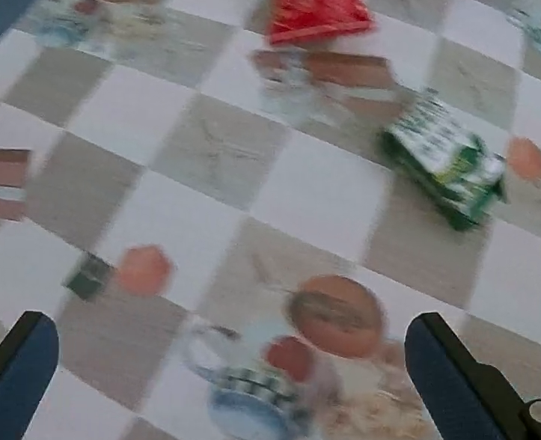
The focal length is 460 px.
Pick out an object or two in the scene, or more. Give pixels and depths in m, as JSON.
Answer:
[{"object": "checkered tabletop", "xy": [156, 141], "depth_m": 0.267}, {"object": "green packet", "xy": [444, 159], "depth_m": 0.235}]

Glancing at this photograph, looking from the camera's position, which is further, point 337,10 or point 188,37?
point 188,37

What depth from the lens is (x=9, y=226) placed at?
246mm

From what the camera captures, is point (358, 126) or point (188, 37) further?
point (188, 37)

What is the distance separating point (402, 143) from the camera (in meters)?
0.240

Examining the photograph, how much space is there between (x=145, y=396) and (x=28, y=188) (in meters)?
0.145

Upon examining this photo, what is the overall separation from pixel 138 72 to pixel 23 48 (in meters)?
0.107

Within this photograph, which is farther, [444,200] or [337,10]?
[337,10]

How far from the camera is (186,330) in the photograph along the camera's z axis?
227 mm

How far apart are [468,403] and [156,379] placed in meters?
0.172

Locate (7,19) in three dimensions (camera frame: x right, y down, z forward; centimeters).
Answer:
(-21.8, -16.8, 31.3)

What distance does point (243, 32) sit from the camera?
299mm

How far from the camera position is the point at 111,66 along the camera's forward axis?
0.290 metres

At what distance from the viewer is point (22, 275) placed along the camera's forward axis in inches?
9.27

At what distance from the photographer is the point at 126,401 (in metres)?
0.212

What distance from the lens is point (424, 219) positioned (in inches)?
9.77

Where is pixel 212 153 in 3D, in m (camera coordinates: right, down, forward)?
(-0.033, -0.038, 0.264)

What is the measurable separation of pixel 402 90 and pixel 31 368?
0.263 m
